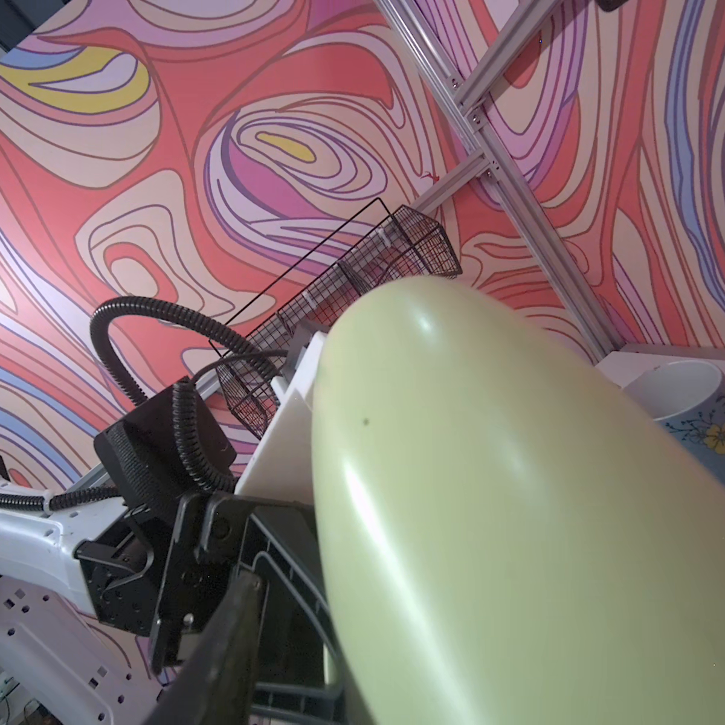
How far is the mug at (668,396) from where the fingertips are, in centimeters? 43.1
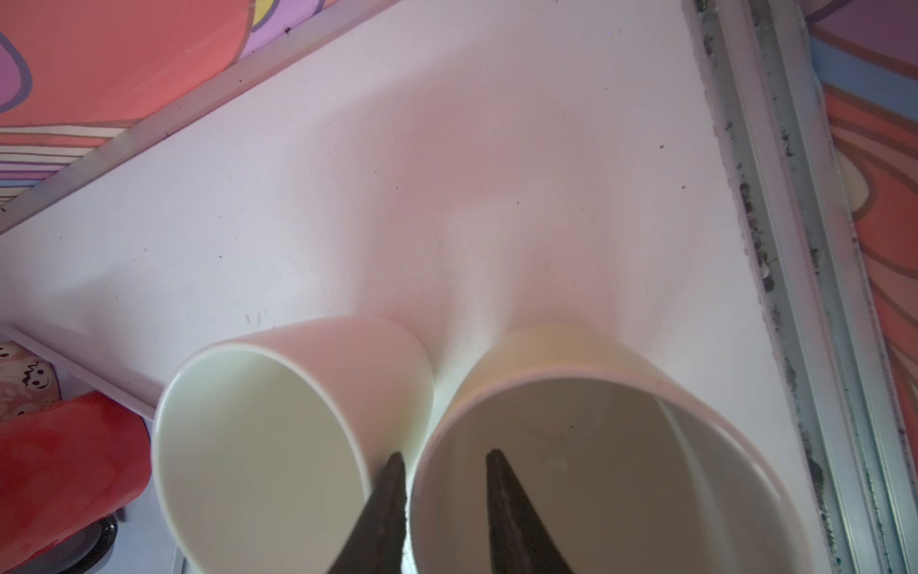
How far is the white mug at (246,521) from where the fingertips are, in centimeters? 8.0
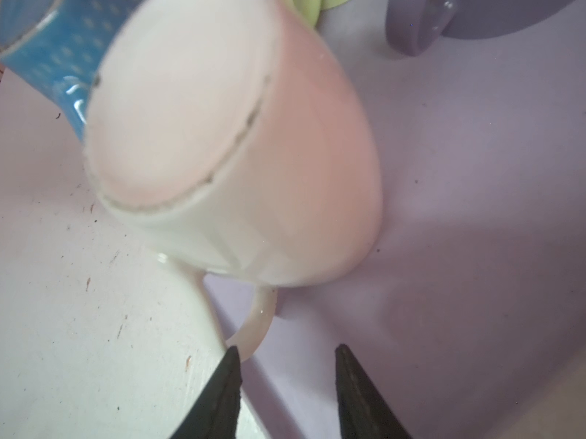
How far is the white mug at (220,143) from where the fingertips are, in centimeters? 8.2
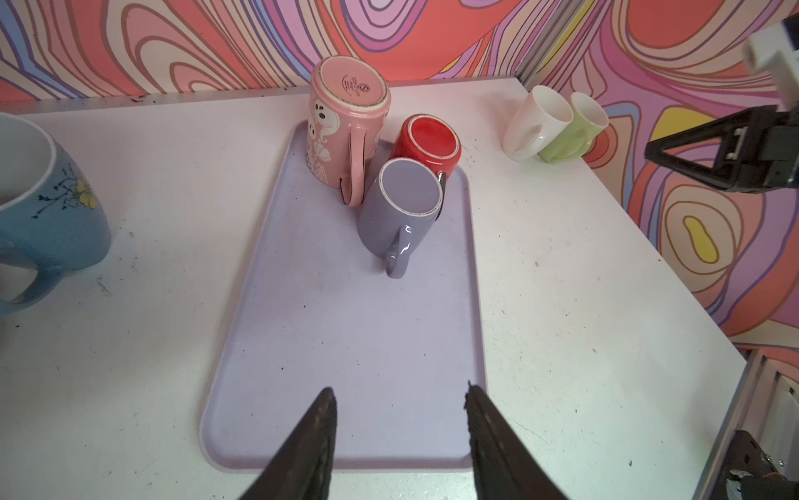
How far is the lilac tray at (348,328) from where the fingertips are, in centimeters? 21.5
